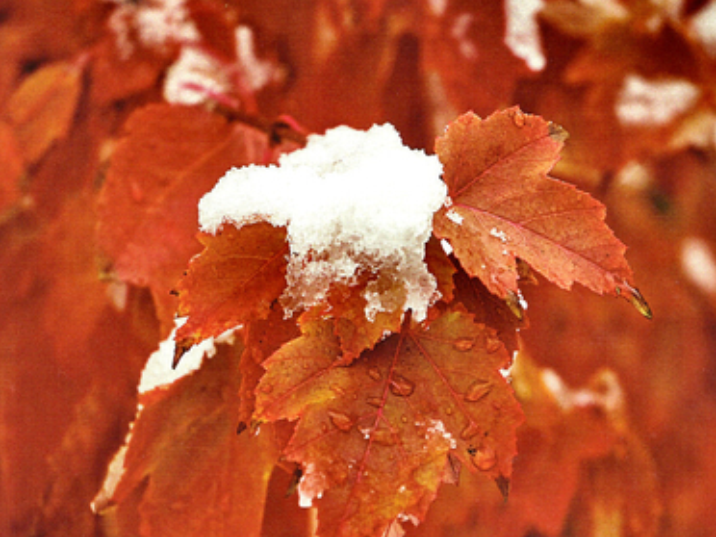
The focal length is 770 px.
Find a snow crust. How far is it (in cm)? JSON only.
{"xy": [343, 214], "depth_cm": 16.0}
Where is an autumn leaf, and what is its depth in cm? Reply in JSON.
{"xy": [389, 422], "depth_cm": 16.0}
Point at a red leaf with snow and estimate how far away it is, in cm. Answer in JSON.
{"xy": [166, 189], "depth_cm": 21.4}
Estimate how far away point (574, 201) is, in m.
0.161
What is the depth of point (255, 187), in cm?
17.0
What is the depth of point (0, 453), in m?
0.236
